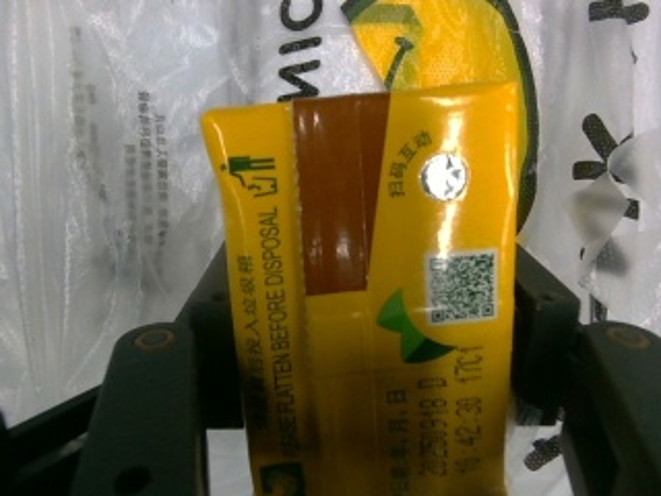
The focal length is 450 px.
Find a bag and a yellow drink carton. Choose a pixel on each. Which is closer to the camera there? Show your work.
Bag: at (58, 207), depth ≈ 15.3 cm
Yellow drink carton: at (368, 238), depth ≈ 6.5 cm
Compare the depths: 6.5 < 15.3
Closer: yellow drink carton
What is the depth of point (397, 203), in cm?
6.4
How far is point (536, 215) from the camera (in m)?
0.16
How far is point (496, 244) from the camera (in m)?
0.07
